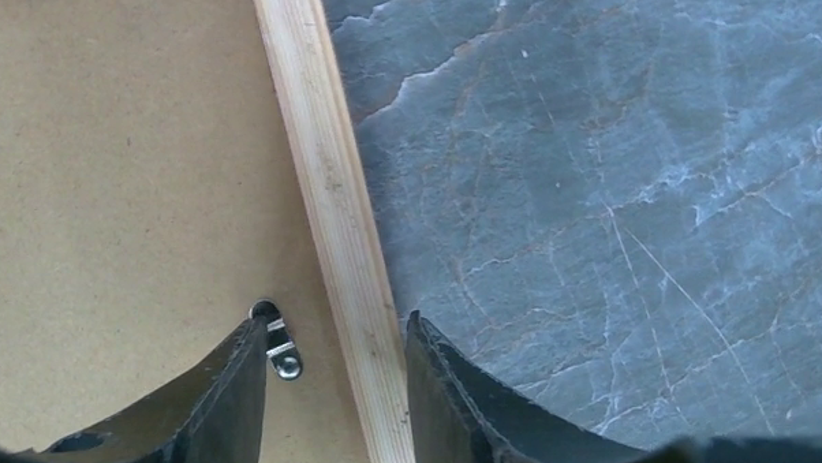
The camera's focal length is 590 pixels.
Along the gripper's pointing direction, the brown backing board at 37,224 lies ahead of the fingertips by 1.8 cm.
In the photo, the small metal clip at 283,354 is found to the left of the gripper.
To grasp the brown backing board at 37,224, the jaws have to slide left.
